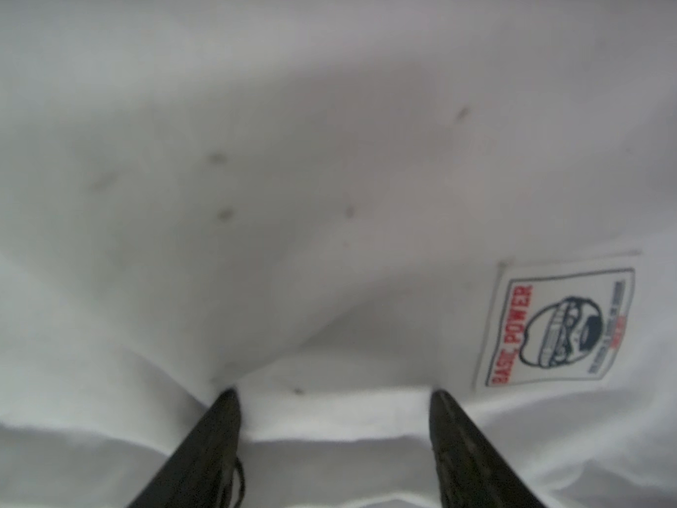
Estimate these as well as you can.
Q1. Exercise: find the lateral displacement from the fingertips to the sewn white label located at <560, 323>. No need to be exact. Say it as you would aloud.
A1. Right: six centimetres

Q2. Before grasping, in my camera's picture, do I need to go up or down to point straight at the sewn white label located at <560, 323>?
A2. Up

